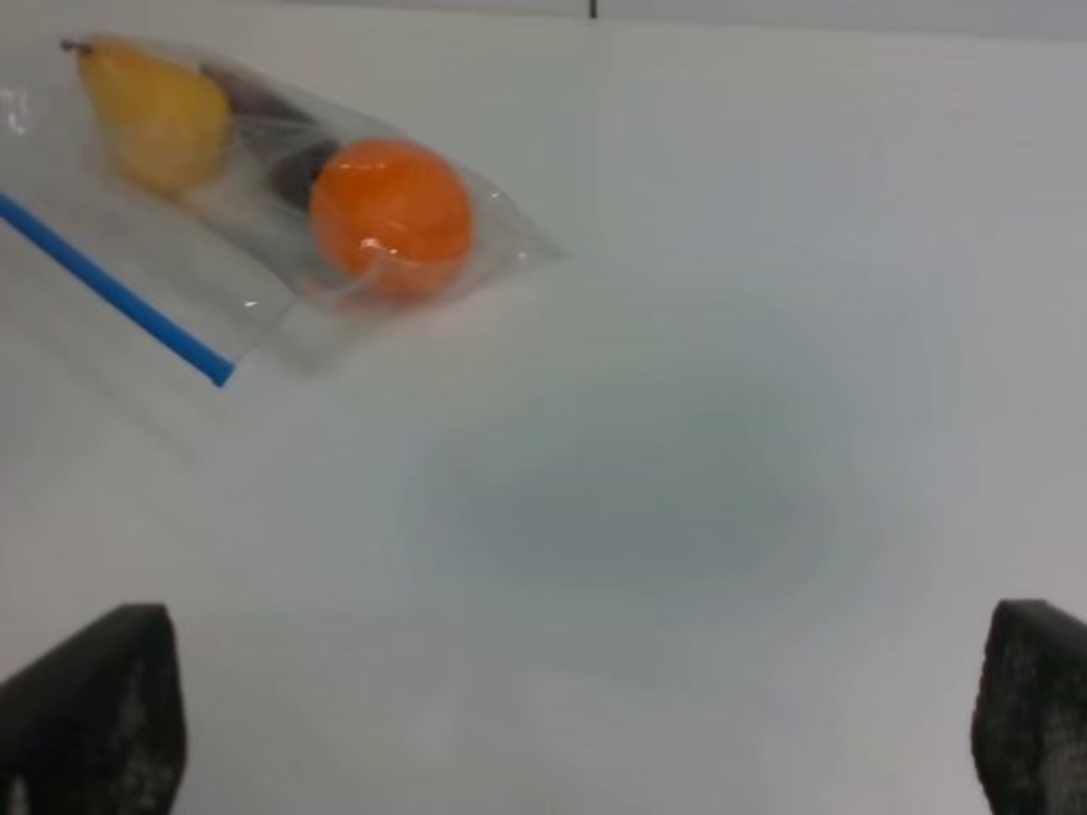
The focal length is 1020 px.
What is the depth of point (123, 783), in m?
0.106
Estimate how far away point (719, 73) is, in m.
0.627
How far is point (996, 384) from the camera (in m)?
0.468
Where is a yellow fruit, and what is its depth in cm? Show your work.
Position in the image: (160, 111)
Edges: (133, 44), (192, 187)
Size in pixels = sqrt((192 - 133)^2 + (187 - 44)^2) = 155 px
Physical size ≈ 8.5 cm
Depth = focal length * physical size / size in pixels = 1020 * 8.5 / 155 = 55.9 cm
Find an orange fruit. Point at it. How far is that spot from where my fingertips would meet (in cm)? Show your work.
Where the fingertips would meet: pixel (579, 676), depth ≈ 12.0 cm
Orange fruit: pixel (391, 207), depth ≈ 47.9 cm
Forward = object depth - fingertip depth = 47.9 - 12.0 = 35.9 cm
Right of the fingertips ≈ -7.4 cm
Down from the fingertips ≈ -12.7 cm
Total distance = sqrt(forward^2 + right^2 + down^2) = sqrt(35.9^2 + (-7.4)^2 + (-12.7)^2) = 38.8 cm
